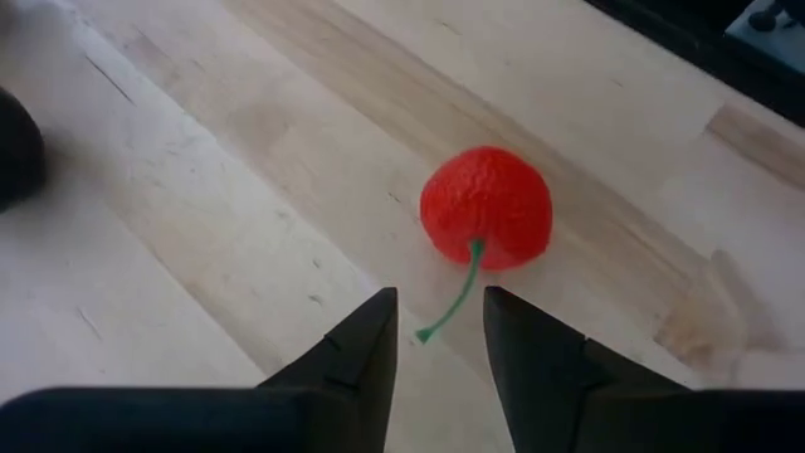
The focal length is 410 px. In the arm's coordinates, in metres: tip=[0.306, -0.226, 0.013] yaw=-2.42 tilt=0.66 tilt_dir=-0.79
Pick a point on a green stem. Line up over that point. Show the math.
Green stem: at (455, 298)
Going straight down, the gripper lands at: (440, 311)
Offset right in the picture ≈ 0.005 m
Offset up in the picture ≈ 0.005 m
Picture right, in the arm's axes = (cos(yaw), sin(yaw)) = (cos(-2.42), sin(-2.42)) = (-0.751, -0.661)
Picture up, in the arm's axes = (-sin(yaw), cos(yaw)) = (0.661, -0.751)
Move = offset right × picture right + offset up × picture up = 0.005 × (-0.751, -0.661) + 0.005 × (0.661, -0.751) = (0.000, -0.007) m
Goal = tip + move = (0.306, -0.226) + (0.000, -0.007) = (0.306, -0.233) m
Length of the move = √(0.000² + (-0.007)²) = 0.007 m
Already lined up (within 0.02 m)? 0.007 < 0.02, so yes
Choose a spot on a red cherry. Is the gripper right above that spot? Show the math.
Red cherry: at (486, 206)
Going straight down, the gripper lands at: (440, 311)
Offset right in the picture ≈ 0.013 m
Offset up in the picture ≈ 0.025 m
Picture right, in the arm's axes = (cos(yaw), sin(yaw)) = (cos(-2.42), sin(-2.42)) = (-0.751, -0.661)
Picture up, in the arm's axes = (-sin(yaw), cos(yaw)) = (0.661, -0.751)
Move = offset right × picture right + offset up × picture up = 0.013 × (-0.751, -0.661) + 0.025 × (0.661, -0.751) = (0.007, -0.027) m
Goal = tip + move = (0.306, -0.226) + (0.007, -0.027) = (0.313, -0.253) m
Length of the move = √(0.007² + (-0.027)²) = 0.028 m
Lined up (within 0.02 m)? 0.028 ≥ 0.02, so no
